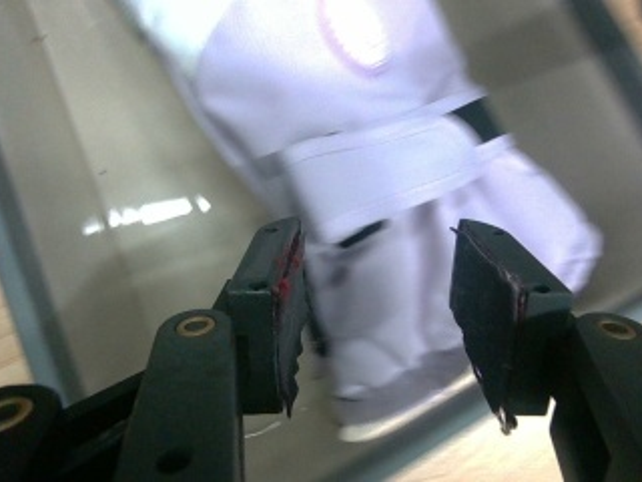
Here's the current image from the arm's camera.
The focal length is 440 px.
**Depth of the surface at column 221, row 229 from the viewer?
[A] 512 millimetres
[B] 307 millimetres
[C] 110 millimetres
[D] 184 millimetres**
D

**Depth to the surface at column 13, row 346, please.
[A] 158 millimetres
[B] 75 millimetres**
A

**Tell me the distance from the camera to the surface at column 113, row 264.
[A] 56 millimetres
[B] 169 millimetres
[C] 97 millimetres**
B

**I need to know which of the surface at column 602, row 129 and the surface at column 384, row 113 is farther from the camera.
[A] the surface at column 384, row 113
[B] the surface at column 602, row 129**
B

